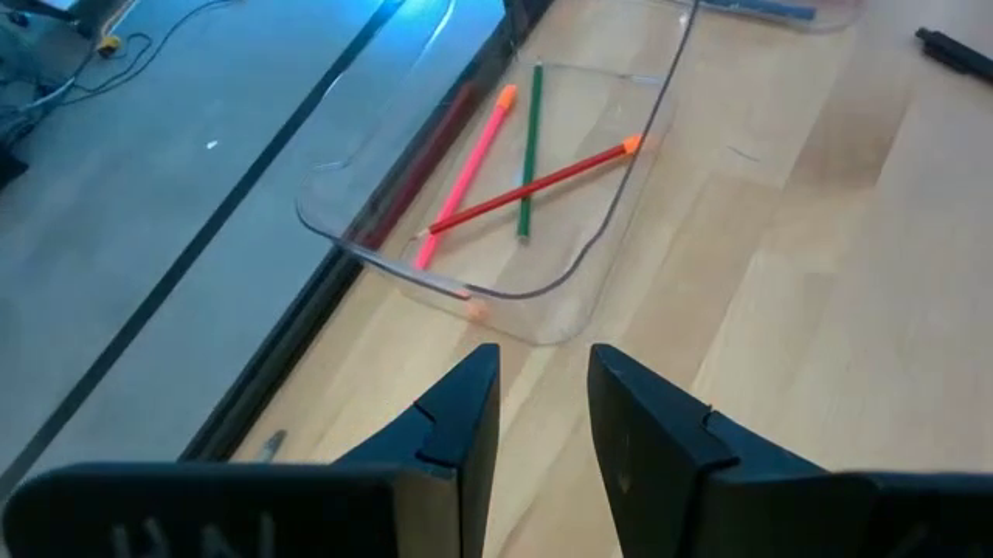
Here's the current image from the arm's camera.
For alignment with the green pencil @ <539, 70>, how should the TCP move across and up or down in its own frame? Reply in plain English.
You'd move 21 mm right and 80 mm up.
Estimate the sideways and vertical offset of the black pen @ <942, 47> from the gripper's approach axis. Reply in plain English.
Shift 287 mm right and 91 mm up.
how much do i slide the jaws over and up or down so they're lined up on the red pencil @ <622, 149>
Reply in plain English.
Adjust 77 mm right and 23 mm up.
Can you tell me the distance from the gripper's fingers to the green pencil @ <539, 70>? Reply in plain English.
About 368 mm from the green pencil @ <539, 70>.
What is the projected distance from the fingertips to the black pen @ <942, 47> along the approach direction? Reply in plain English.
I'd say 275 mm.
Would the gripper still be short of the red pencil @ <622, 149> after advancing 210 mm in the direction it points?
yes
